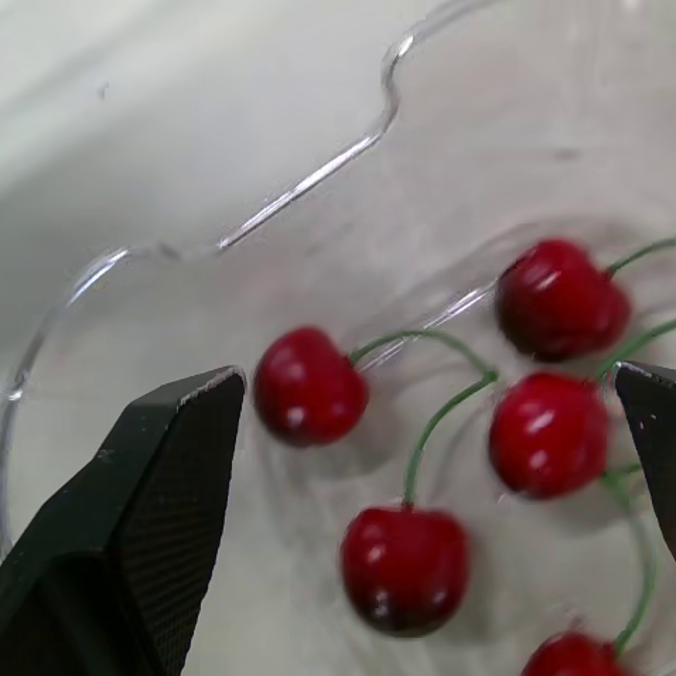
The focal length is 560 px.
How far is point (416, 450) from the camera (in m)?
0.15
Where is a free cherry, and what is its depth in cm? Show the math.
Pixel: (548, 439)
Edge pixels: (548, 374), (548, 497)
Size in pixels = 497 − 374 = 123 px
Real size ≈ 2.8 cm
Depth = focal length × real size / size in pixels = 560 × 2.8 / 123 = 12.7 cm
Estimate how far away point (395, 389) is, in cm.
15.4
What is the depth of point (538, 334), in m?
0.14
